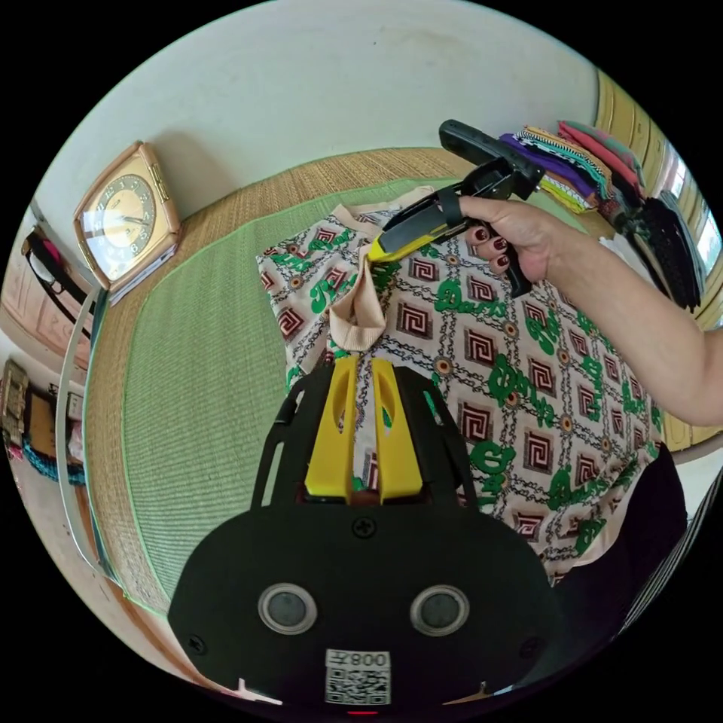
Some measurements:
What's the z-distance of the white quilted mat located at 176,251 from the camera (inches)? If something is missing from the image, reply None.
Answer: None
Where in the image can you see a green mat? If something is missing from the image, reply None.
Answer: 204,392
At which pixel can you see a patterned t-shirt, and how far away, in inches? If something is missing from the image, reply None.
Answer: 497,354, 8.4 inches
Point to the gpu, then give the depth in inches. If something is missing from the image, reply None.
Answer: None
